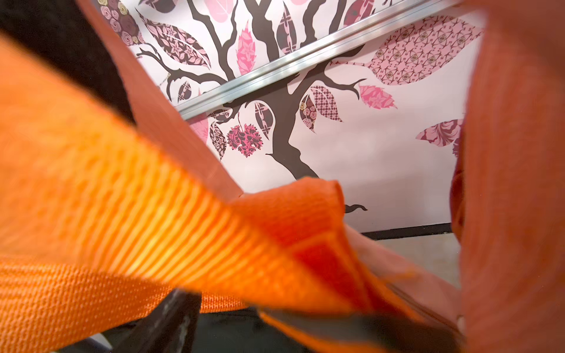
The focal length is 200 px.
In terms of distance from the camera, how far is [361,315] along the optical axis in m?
0.066

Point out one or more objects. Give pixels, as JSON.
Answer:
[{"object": "wide orange strap", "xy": [122, 214]}]

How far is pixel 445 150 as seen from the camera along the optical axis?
41.1cm

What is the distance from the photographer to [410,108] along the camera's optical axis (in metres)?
0.382

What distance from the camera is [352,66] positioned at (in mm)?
361

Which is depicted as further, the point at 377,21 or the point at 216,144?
the point at 216,144

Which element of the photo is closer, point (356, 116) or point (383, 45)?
point (383, 45)

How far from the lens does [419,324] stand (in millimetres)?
61

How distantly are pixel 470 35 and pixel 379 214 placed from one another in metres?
0.366

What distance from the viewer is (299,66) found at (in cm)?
34.6

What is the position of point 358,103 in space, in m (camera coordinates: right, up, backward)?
(0.165, 0.122, -0.391)

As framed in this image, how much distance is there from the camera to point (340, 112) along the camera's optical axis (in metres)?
0.405

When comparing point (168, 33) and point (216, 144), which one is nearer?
point (168, 33)

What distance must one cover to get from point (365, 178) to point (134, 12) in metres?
0.562

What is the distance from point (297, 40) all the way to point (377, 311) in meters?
0.376

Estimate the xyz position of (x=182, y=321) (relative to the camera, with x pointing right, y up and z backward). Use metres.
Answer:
(-0.036, -0.055, -0.077)

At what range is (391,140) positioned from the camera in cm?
41.8

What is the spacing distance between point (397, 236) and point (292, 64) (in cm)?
44.5
